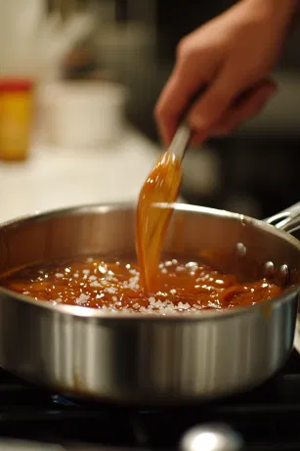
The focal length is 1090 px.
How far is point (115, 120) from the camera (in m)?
1.67
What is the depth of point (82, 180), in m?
1.47
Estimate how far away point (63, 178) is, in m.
1.48
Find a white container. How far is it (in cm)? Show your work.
Location: (84, 113)
Edge pixels: (43, 114), (123, 112)
Span in the image = √((123 - 43)² + (114 - 112)²) = 80 px
True span ≈ 12.0 cm
Distance from the camera = focal length · true span / span in the image = 1090 · 12.0 / 80 = 163.5 cm
